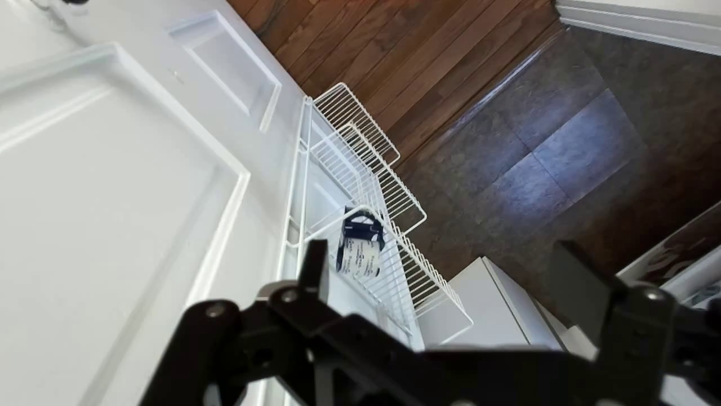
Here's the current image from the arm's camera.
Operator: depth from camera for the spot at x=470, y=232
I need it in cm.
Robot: 159.7
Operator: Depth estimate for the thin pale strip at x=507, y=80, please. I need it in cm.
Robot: 130.7
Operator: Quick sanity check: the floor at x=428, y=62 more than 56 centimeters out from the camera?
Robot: yes
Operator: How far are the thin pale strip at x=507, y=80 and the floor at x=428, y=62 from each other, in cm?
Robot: 26.7
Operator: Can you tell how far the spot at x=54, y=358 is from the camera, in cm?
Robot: 24.0
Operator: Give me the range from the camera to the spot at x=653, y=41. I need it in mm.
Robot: 893
